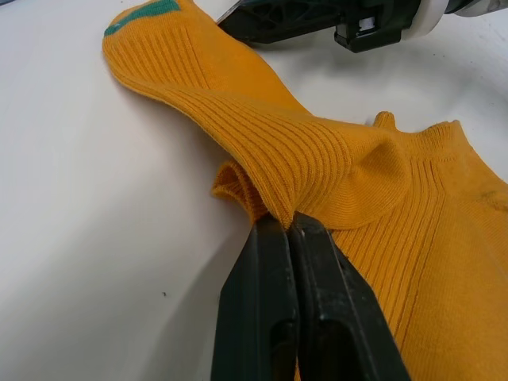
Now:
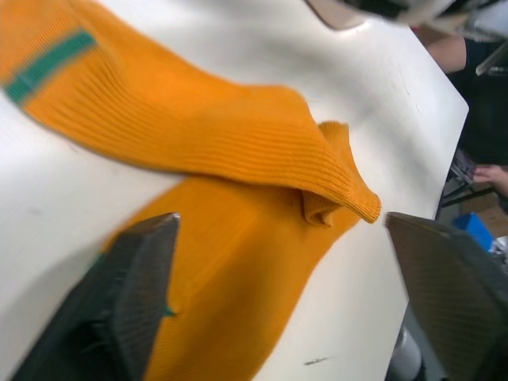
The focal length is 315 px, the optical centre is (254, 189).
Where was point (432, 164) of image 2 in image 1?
out of view
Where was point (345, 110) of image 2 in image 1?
[442, 88]
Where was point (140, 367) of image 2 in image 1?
on the gripper
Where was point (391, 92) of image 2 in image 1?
[485, 40]
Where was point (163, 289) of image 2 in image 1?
on the gripper
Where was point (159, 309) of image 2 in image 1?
on the gripper
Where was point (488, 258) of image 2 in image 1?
on the gripper
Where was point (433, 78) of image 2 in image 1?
out of view
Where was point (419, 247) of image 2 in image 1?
on the gripper
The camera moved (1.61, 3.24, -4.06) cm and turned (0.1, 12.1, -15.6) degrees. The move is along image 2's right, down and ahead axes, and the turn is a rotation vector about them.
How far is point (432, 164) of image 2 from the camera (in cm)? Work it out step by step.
Match in image 1: out of view, so can't triangulate
Depth by eye ≈ 34.4 cm
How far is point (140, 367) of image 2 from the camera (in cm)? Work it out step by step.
Match in image 1: it moves with the camera, so can't triangulate
Depth by eye ≈ 6.7 cm
